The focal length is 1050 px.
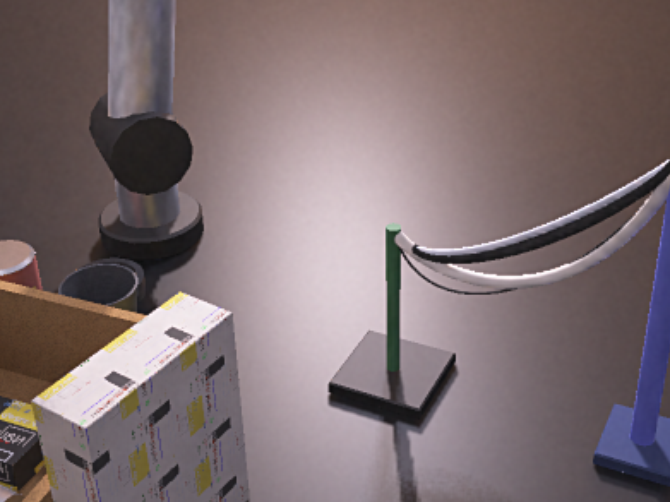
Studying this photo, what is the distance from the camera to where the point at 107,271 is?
3.984 ft

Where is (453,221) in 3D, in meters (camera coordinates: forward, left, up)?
(1.450, -0.162, 0.040)

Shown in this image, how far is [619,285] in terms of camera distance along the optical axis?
1.310m

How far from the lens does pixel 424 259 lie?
106.0 centimetres

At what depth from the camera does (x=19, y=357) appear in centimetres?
116.7

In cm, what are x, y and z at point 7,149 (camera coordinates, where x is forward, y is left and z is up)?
(168.0, 53.1, 16.4)

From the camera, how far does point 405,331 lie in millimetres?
1240

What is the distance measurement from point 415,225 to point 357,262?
0.404 feet

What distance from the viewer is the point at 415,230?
1433 millimetres

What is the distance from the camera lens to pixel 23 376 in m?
1.180

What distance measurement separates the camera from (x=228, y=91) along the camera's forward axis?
6.078ft

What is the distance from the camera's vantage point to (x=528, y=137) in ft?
5.454

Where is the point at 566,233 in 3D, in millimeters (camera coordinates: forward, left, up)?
(973, -212, 16)
